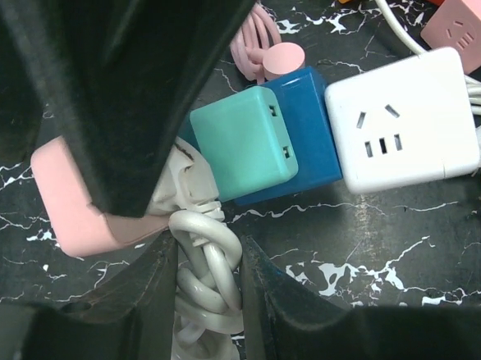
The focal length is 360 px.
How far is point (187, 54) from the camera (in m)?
0.078
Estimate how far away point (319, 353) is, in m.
0.041
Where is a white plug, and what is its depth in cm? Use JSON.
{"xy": [398, 107], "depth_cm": 15.0}
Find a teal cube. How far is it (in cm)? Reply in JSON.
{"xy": [239, 126], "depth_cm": 14.0}
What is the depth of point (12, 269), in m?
0.344
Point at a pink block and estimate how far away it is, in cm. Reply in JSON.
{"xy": [91, 233], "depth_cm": 11.6}
